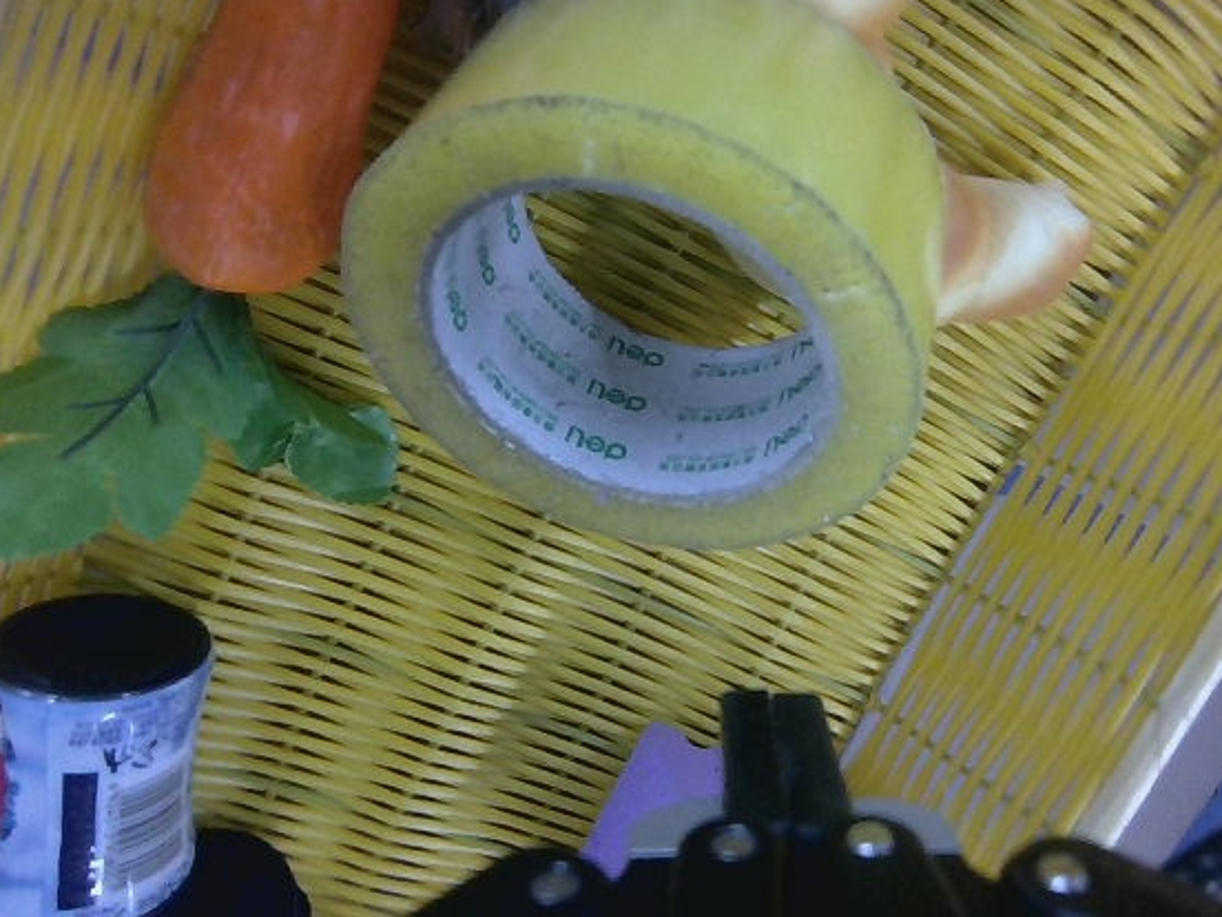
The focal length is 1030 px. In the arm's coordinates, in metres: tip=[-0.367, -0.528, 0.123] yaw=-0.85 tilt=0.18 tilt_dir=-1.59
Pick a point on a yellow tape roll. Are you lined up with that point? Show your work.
Yellow tape roll: pixel (691, 91)
Where the gripper would land: (674, 494)
Gap right in the image ≈ -0.007 m
Gap up in the image ≈ 0.101 m
Image right, in the arm's axes = (cos(yaw), sin(yaw)) = (cos(-0.85), sin(-0.85)) = (0.660, -0.751)
Image up, in the arm's axes = (-sin(yaw), cos(yaw)) = (0.751, 0.660)
Move = gap right × image right + gap up × image up = -0.007 × (0.660, -0.751) + 0.101 × (0.751, 0.660) = (0.071, 0.072) m
Target = tip + move = (-0.367, -0.528) + (0.071, 0.072) = (-0.296, -0.456) m
Distance to move = √(0.071² + 0.072²) = 0.101 m
Lined up (within 0.02 m)? 0.101 ≥ 0.02, so no
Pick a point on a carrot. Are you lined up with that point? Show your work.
Carrot: pixel (257, 151)
Where the gripper would land: (674, 494)
Gap right in the image ≈ -0.087 m
Gap up in the image ≈ 0.094 m
Image right, in the arm's axes = (cos(yaw), sin(yaw)) = (cos(-0.85), sin(-0.85)) = (0.660, -0.751)
Image up, in the arm's axes = (-sin(yaw), cos(yaw)) = (0.751, 0.660)
Move = gap right × image right + gap up × image up = -0.087 × (0.660, -0.751) + 0.094 × (0.751, 0.660) = (0.013, 0.127) m
Target = tip + move = (-0.367, -0.528) + (0.013, 0.127) = (-0.354, -0.401) m
Distance to move = √(0.013² + 0.127²) = 0.128 m
Lined up (within 0.02 m)? 0.128 ≥ 0.02, so no
